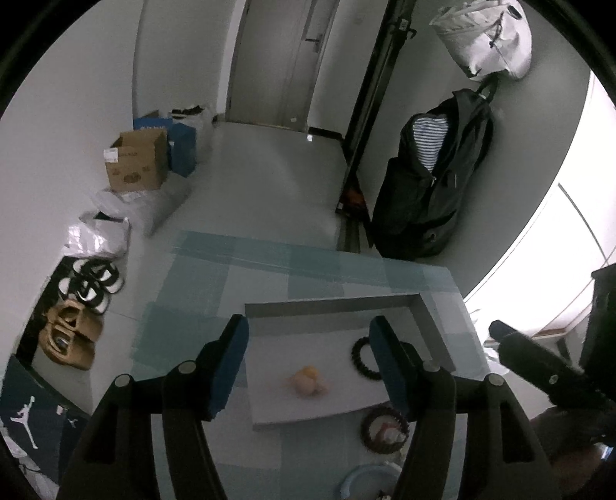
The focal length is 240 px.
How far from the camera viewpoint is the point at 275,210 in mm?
1125

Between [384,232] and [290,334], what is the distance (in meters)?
0.443

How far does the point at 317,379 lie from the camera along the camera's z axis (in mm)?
193

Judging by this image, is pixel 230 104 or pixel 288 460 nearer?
pixel 288 460

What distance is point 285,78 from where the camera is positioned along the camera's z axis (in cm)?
177.8

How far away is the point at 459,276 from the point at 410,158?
11.60 inches

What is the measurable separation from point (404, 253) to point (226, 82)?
7.708ft

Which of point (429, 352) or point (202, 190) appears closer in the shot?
point (429, 352)

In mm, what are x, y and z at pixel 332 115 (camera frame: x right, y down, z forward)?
(246, -1474, 2055)

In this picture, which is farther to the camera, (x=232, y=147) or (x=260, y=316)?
(x=232, y=147)

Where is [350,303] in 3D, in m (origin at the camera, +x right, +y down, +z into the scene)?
(0.040, 0.039, 0.219)

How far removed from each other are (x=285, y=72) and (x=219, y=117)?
0.820m

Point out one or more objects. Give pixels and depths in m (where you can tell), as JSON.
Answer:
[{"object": "dark ring", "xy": [372, 433]}, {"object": "black bracelet", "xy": [357, 356]}, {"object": "pale blue ring", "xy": [347, 484]}, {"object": "grey tray", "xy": [431, 319], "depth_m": 0.215}]

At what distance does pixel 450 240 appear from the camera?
20.80 inches

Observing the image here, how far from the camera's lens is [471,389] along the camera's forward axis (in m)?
0.060

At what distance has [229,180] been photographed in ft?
4.063

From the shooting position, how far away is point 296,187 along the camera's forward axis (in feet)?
4.347

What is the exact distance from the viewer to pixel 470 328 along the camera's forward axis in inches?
11.54
